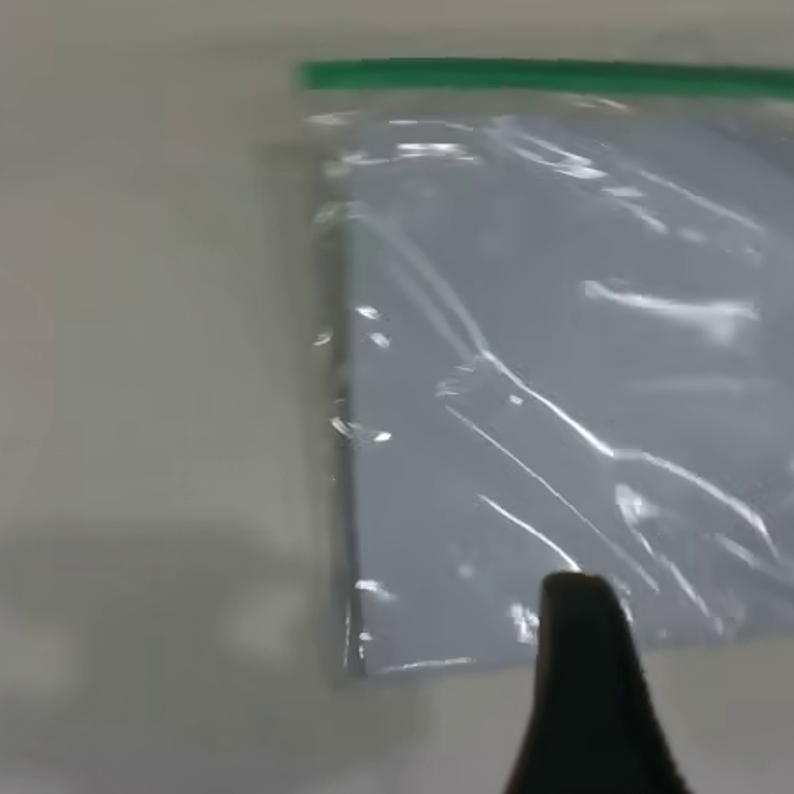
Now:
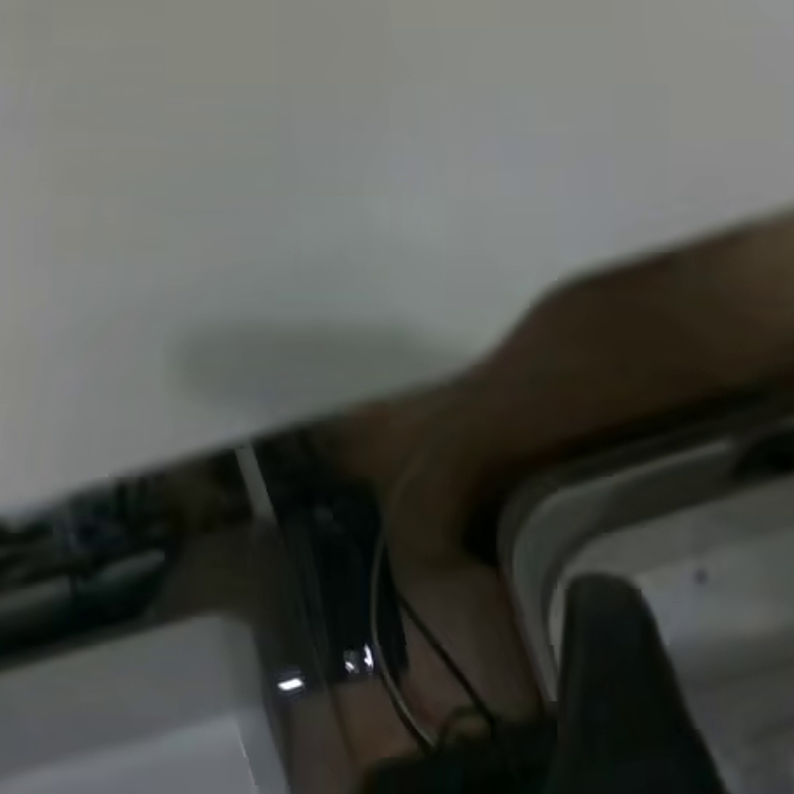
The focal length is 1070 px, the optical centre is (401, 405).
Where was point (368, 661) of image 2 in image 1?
out of view
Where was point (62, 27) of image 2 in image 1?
out of view
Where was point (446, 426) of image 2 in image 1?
out of view
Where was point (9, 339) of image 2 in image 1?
out of view
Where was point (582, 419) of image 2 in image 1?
out of view
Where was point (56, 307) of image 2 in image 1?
out of view
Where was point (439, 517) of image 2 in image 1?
out of view
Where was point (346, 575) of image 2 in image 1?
out of view
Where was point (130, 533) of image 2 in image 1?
out of view
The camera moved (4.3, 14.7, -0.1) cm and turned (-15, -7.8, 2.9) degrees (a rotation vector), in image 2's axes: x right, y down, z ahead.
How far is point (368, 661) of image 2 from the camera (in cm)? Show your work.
Match in image 1: out of view, so can't triangulate
Depth ≈ 139.3 cm
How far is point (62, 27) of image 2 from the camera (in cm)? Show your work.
Match in image 1: out of view, so can't triangulate
Depth ≈ 43.6 cm
